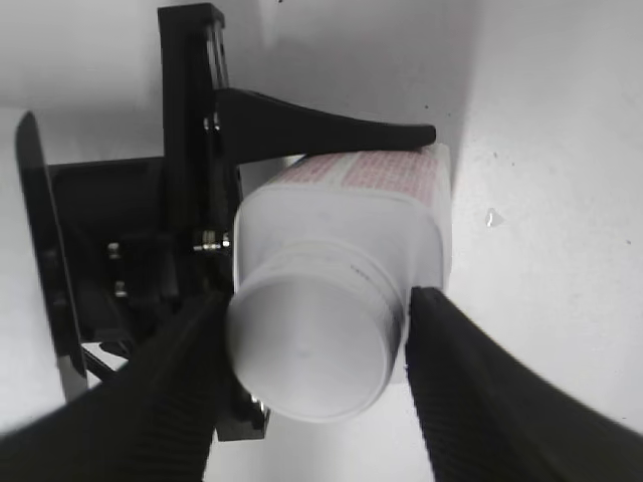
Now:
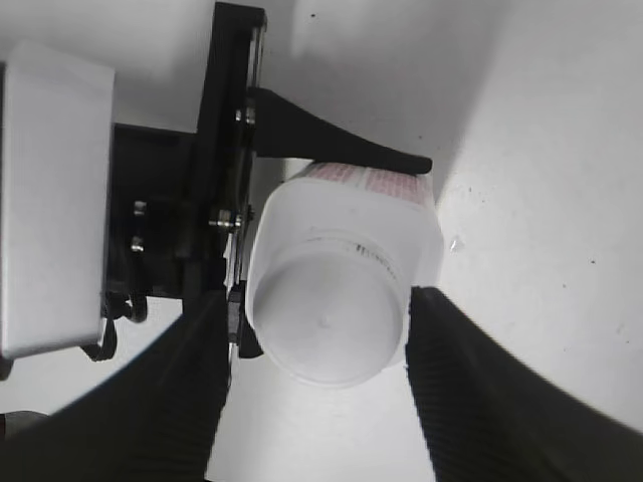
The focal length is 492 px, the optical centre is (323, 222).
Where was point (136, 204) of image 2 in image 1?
[110, 247]
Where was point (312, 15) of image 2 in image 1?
[279, 1]
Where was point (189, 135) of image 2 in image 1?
[158, 158]
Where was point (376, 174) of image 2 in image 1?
[363, 160]
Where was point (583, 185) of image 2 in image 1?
[628, 121]
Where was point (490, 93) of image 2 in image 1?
[494, 38]
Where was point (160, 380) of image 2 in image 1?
on the gripper
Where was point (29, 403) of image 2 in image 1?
hidden
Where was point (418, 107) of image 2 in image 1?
[414, 73]
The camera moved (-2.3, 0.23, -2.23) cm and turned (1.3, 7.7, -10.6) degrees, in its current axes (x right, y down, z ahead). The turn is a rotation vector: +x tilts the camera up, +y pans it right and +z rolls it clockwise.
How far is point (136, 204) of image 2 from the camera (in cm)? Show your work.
Same point in image 1: (110, 247)
Lens distortion: small
Corrected for the turn = (110, 247) rotated by (-1.3, -7.7, 10.6) degrees = (24, 211)
Disparity in x = 24 − 136 = -112 px
Pixels from centre = 24 − 323 = -299 px
Depth = (focal length × move right − pixels from centre × move ahead) ÷ disparity = (492 × (-2.3) − (-299) × (-2.23)) ÷ (-112) = (-1131.6 − 666.77) ÷ (-112) = -1798.37 ÷ (-112) = 16.1 cm
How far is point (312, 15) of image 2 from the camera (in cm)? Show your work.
Same point in image 1: (279, 1)
Lens distortion: small
Corrected for the turn = (279, 1) rotated by (-1.3, -7.7, 10.6) degrees = (253, 0)
Disparity in x = 253 − 312 = -59 px
Pixels from centre = 253 − 323 = -70 px
Depth = (focal length × move right − pixels from centre × move ahead) ÷ disparity = (492 × (-2.3) − (-70) × (-2.23)) ÷ (-59) = (-1131.6 − 156.1) ÷ (-59) = -1287.7 ÷ (-59) = 21.8 cm
